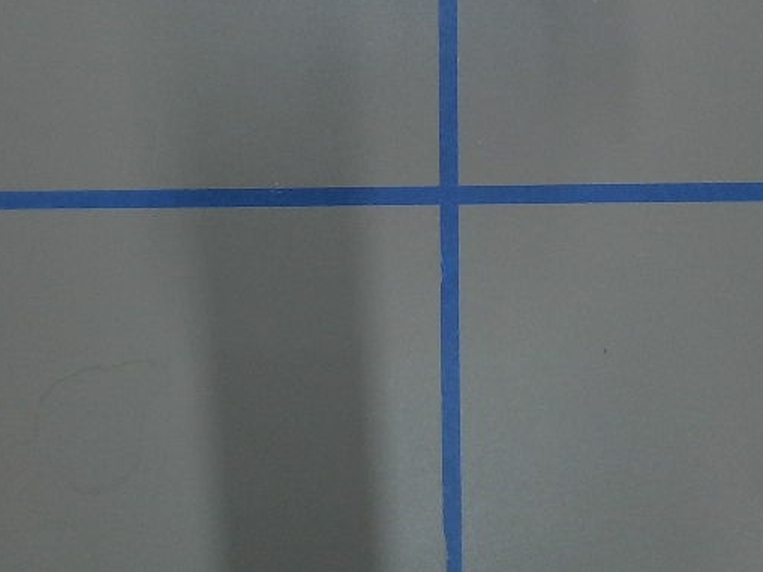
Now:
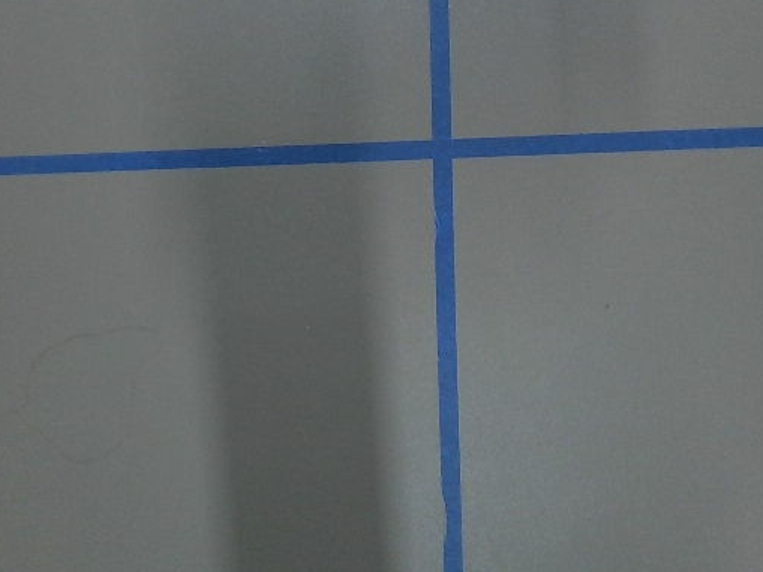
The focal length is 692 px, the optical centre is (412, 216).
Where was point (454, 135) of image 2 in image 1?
[461, 182]
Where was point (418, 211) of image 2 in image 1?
[425, 255]
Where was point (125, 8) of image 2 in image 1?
[142, 50]
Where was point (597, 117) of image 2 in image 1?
[598, 168]
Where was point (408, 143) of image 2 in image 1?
[416, 188]
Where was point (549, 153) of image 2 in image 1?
[552, 201]
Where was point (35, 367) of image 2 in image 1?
[41, 401]
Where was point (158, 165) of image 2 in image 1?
[170, 204]
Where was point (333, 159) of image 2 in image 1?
[343, 202]
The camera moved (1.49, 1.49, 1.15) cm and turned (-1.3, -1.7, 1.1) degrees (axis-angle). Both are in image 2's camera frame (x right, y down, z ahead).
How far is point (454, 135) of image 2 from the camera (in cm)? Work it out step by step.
Same point in image 1: (461, 182)
Lens distortion: small
With the camera's turn undone = (461, 182) rotated by (1.3, 1.7, -1.1) degrees = (481, 165)
Shift in y = 165 − 135 = 30 px
Pixels from centre = 165 − 216 = -51 px
Depth = (focal length × move down − pixels from centre × move ahead) / shift = (692 × 1.49 − (-51) × 1.15) / 30 = (1031.08 − (-58.65)) / 30 = 1089.73 / 30 = 36.3 cm
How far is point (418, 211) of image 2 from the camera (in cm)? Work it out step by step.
Same point in image 1: (425, 255)
Lens distortion: small
With the camera's turn undone = (425, 255) rotated by (1.3, 1.7, -1.1) degrees = (446, 239)
Shift in x = 446 − 418 = 28 px
Pixels from centre = 446 − 412 = 34 px
Depth = (focal length × move right − pixels from centre × move ahead) / shift = (692 × 1.49 − 34 × 1.15) / 28 = (1031.08 − 39.1) / 28 = 991.98 / 28 = 35.4 cm
